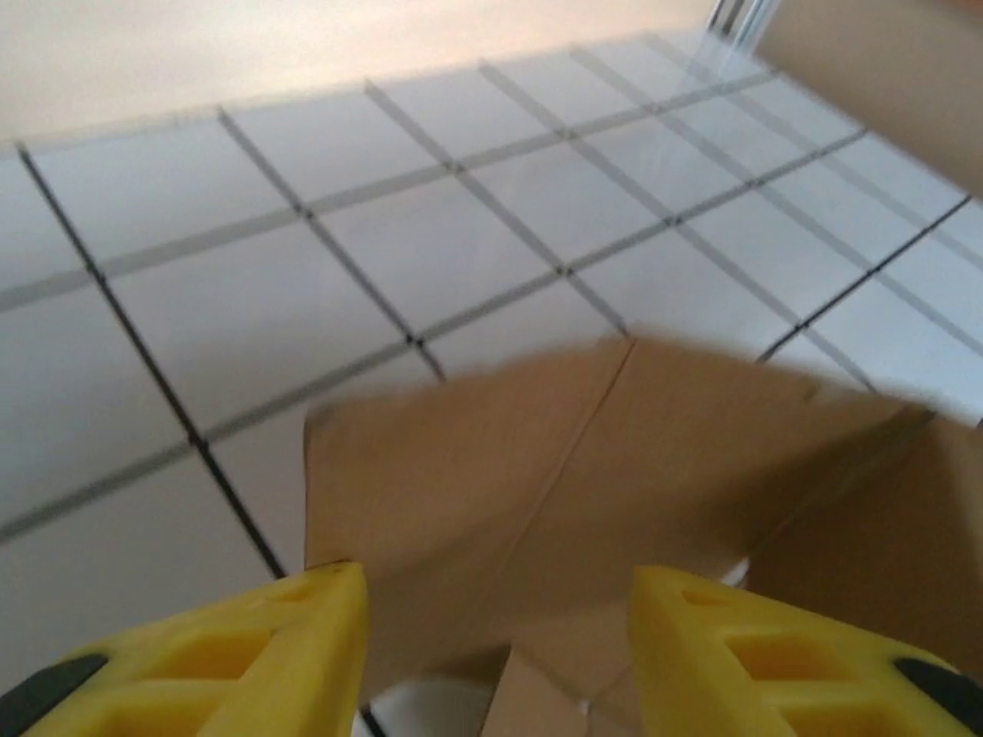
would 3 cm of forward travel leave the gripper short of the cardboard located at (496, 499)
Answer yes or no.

No.

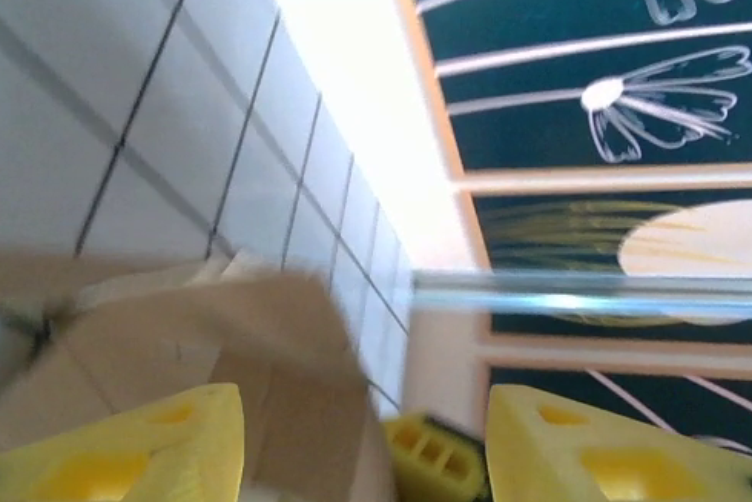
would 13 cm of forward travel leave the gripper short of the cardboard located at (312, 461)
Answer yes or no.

No.

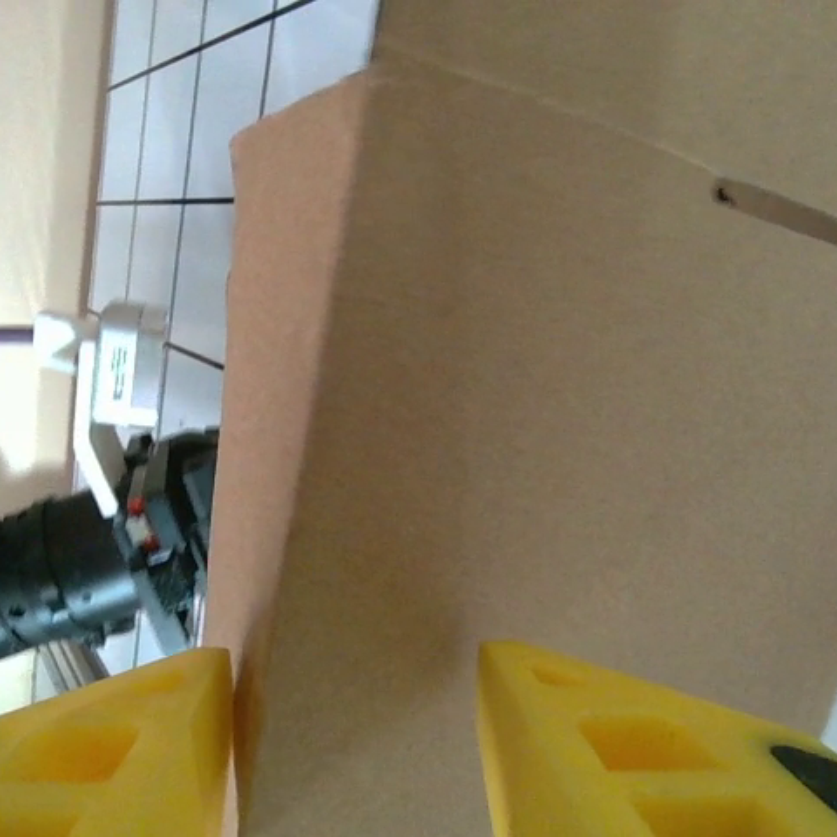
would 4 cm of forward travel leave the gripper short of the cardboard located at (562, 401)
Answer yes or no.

No.

